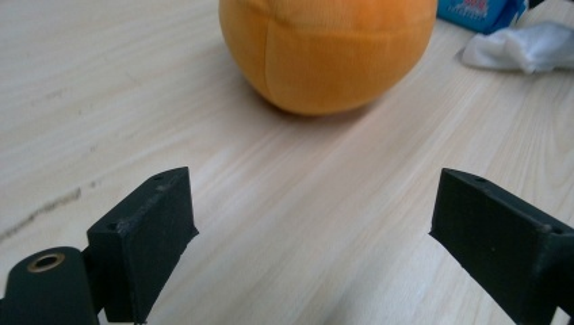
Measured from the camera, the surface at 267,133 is 18.6 centimetres away.
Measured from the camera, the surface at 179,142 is 17.4 centimetres away.
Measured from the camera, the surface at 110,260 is 6.2 centimetres away.
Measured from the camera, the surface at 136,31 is 24.2 centimetres away.
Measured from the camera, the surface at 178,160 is 16.6 centimetres away.
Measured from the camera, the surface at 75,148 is 16.4 centimetres away.
